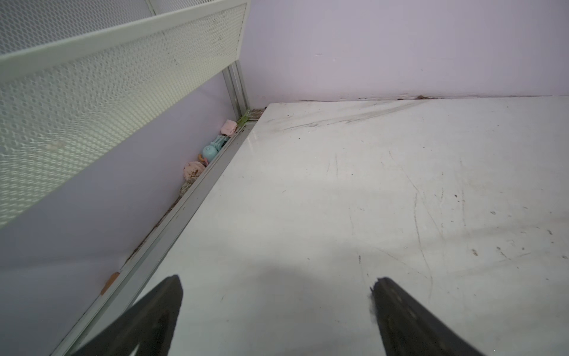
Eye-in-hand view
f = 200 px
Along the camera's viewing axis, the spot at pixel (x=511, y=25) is 27.3cm out.
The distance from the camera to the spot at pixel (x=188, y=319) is 17.6cm.
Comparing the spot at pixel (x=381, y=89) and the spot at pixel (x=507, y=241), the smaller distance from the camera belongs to the spot at pixel (x=507, y=241).
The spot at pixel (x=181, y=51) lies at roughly 15.2cm from the camera.
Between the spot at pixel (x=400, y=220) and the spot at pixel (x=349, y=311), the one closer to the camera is the spot at pixel (x=349, y=311).
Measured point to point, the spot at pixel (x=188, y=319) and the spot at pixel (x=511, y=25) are 51.4cm apart.
